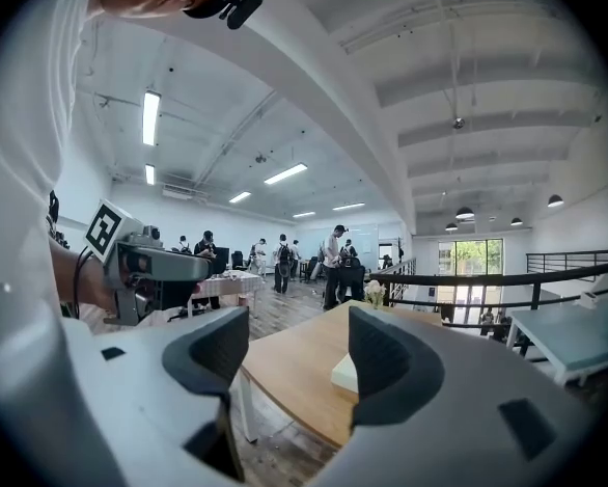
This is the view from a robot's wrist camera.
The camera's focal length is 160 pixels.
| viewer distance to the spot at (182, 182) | 407.6 cm |
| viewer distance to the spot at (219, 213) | 553.5 cm |
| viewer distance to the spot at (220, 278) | 208.9 cm |
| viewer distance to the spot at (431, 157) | 313.2 cm |
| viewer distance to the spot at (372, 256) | 547.7 cm |
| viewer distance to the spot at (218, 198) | 524.6 cm |
